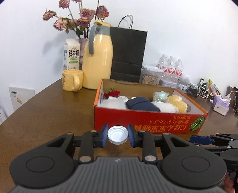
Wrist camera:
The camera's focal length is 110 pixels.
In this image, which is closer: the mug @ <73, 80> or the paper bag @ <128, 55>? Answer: The mug.
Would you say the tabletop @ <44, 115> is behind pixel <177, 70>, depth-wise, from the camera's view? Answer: No.
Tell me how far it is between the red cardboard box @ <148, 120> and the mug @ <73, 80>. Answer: Approximately 0.338 m.
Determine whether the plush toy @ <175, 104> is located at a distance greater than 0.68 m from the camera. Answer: No.
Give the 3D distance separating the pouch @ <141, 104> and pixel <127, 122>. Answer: Approximately 0.101 m.
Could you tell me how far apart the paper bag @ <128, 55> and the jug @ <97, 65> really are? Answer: Approximately 0.212 m.
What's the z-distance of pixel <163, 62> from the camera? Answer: Approximately 0.678 m.
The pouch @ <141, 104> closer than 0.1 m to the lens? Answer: No.
